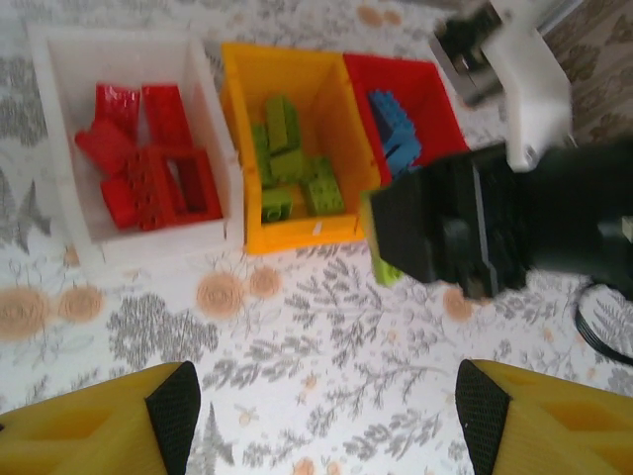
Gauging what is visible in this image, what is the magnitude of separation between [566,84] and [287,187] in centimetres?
26.4

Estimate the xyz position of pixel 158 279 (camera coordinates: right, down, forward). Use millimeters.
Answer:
(-135, 35, 322)

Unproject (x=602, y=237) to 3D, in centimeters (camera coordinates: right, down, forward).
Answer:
(10.3, 0.0, 13.9)

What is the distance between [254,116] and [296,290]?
187 mm

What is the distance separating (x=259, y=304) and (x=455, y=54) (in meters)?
0.26

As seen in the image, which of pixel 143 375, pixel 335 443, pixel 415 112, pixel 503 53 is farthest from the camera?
pixel 415 112

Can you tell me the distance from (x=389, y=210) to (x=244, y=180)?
0.471 feet

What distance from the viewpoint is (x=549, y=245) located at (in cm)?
15.7

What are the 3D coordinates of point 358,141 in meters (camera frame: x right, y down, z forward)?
(0.035, -0.089, 0.354)

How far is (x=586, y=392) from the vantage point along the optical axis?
0.07 meters

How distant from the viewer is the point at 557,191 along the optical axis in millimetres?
149

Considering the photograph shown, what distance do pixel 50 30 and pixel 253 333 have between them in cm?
27.8

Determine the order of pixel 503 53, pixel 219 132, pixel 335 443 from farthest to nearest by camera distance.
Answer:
pixel 335 443 → pixel 219 132 → pixel 503 53

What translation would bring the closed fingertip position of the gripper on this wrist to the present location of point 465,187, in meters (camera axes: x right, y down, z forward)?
(0.056, -0.054, 0.058)

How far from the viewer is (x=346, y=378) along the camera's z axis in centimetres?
35.7

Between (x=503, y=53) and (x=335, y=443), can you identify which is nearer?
(x=503, y=53)

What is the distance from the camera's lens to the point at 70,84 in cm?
31.5

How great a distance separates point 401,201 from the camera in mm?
189

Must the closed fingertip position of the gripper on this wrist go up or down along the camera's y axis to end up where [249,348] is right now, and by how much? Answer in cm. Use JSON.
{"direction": "down", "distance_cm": 6.1}

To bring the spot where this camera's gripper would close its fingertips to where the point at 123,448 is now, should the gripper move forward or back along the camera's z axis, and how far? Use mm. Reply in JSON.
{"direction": "back", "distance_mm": 33}

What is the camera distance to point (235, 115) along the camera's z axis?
1.029 feet

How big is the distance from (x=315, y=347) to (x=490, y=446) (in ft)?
0.94

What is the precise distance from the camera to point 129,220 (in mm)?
310

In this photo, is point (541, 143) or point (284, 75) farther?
point (284, 75)

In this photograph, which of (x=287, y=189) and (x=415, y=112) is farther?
(x=415, y=112)

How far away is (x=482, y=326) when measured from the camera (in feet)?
1.43

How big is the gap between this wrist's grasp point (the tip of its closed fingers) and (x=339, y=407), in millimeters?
278
